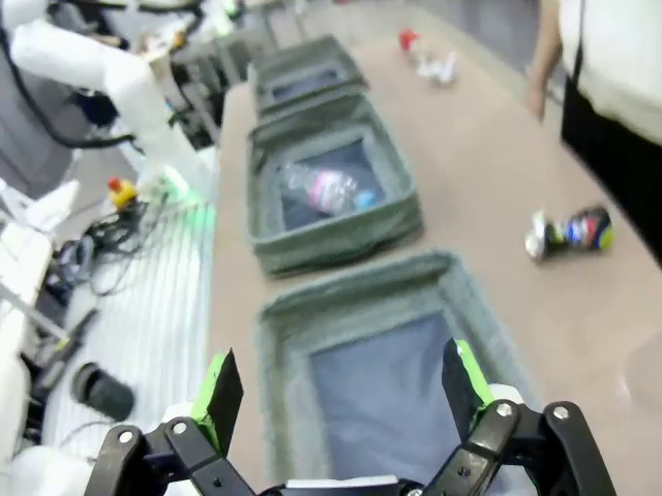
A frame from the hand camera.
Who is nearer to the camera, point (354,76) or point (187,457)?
point (187,457)
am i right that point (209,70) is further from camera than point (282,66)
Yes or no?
yes
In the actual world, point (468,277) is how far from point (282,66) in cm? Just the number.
74.7
